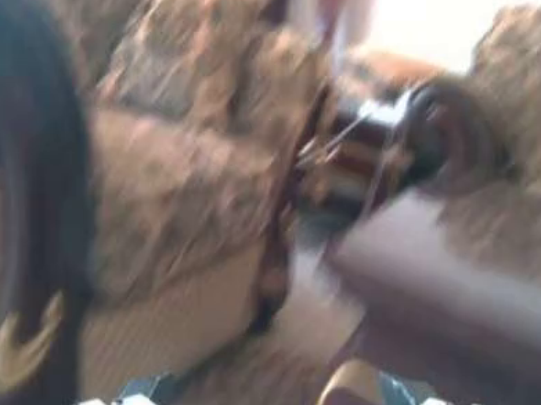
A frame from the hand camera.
the point at (163, 60) distance from viewpoint = 4.2 ft
closer: the point at (158, 0) or the point at (493, 118) = the point at (158, 0)
the point at (211, 116) observed depth = 3.9 ft
range to the point at (114, 245) = 2.5 ft
the point at (195, 98) depth = 4.0 ft
depth to the point at (162, 134) = 3.5 ft
